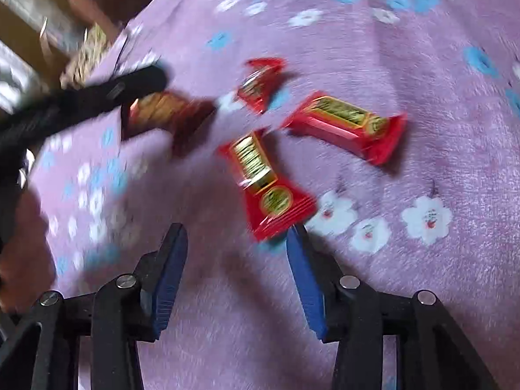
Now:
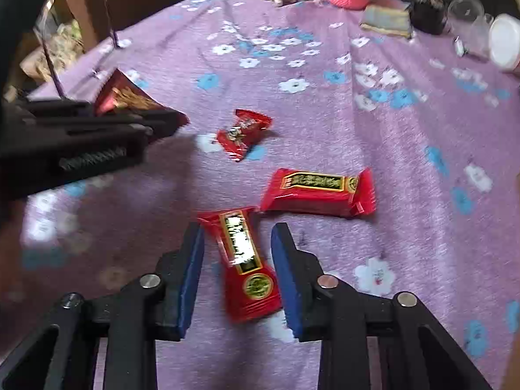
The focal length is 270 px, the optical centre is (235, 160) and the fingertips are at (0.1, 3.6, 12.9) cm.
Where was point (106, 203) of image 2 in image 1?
[146, 192]
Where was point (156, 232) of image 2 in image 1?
[193, 207]
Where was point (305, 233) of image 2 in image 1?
[343, 178]
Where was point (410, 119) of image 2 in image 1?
[440, 22]
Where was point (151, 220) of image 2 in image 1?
[187, 197]
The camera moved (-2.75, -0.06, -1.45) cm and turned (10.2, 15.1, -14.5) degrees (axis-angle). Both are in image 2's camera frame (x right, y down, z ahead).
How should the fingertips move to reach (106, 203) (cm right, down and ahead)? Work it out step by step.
Match in image 1: (146, 192)
Lens distortion: too large to triangulate
Estimated depth ~ 18.0 cm
Right of the camera ~ -9.4 cm
Down from the camera ~ 3.2 cm
Offset = (right, down, depth) - fingertips = (-9.4, 3.2, 18.0) - (0.1, 3.6, 12.9) = (-9.5, -0.4, 5.1) cm
If I closed now, would that point be between the fingertips? no
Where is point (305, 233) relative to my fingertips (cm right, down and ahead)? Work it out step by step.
Match in image 1: (343, 178)
Lens distortion: small
Corrected for the turn = (343, 178) rotated by (-10.2, -15.1, 14.5) degrees = (256, 242)
Parallax in x = 256 - 305 = -49 px
Pixels from centre = 256 - 235 = 21 px
Depth = (focal length * move right - pixels from centre * move ahead) / parallax = (270 * (-2.75) - 21 * (-1.45)) / (-49) = (-742.5 - (-30.45)) / (-49) = -712.05 / (-49) = 14.5 cm
Right of the camera ~ 4.0 cm
Down from the camera ~ 4.2 cm
Offset = (right, down, depth) - fingertips = (4.0, 4.2, 14.5) - (0.1, 3.6, 12.9) = (3.9, 0.6, 1.6) cm
If I closed now, would that point be between the fingertips? maybe
